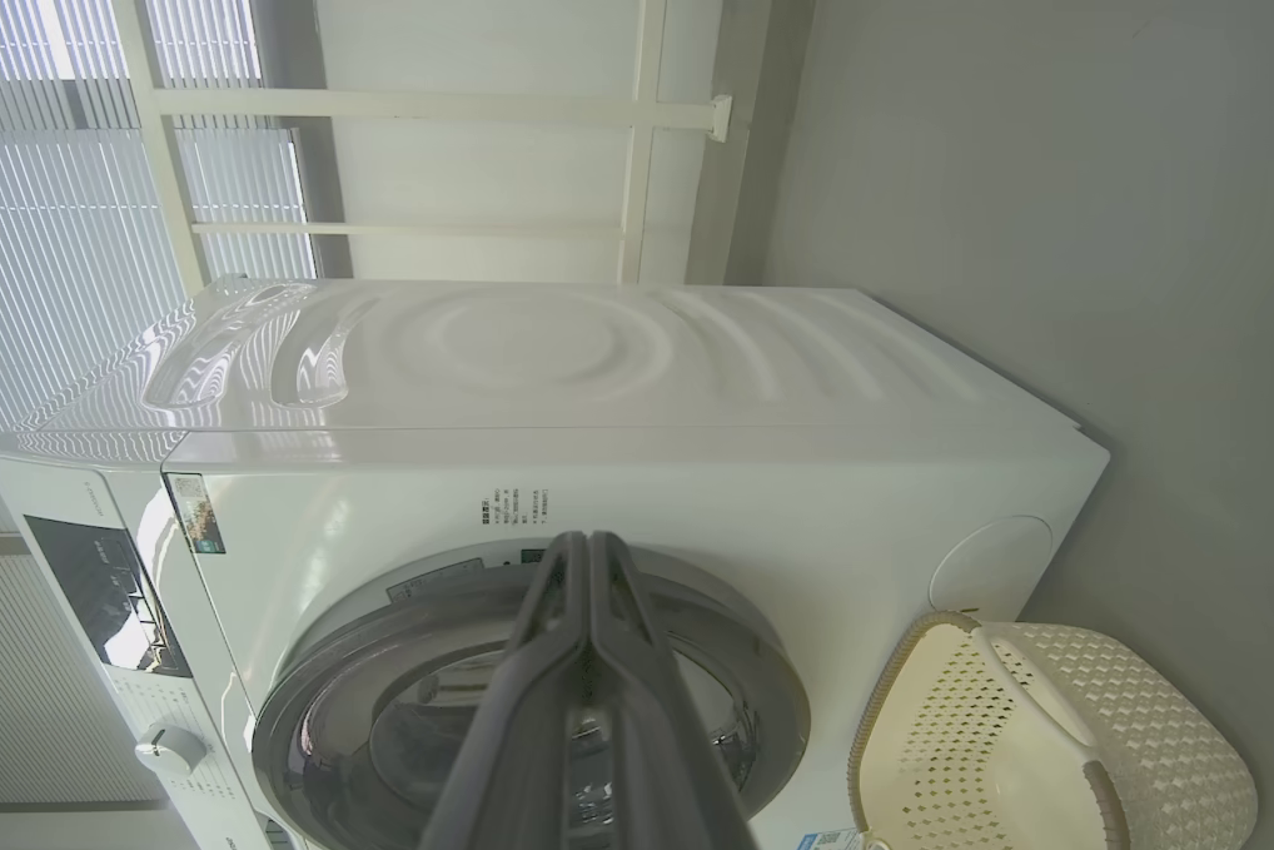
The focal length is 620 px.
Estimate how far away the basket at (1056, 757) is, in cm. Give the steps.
Physical size: about 32.1 cm
Endpoints: (851, 757), (1238, 757)
Size in the image = 1238 - 851 = 387 px
Distance = focal length * physical size / size in the image = 620 * 32.1 / 387 = 51.4 cm
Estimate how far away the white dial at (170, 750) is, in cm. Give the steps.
Physical size: about 5.8 cm
Endpoints: (143, 735), (196, 765)
Size in the image = sqrt((196 - 143)^2 + (765 - 735)^2) = 61 px
Distance = focal length * physical size / size in the image = 620 * 5.8 / 61 = 59.0 cm
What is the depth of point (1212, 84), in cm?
40.5
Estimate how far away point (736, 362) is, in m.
0.619
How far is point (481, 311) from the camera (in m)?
0.721
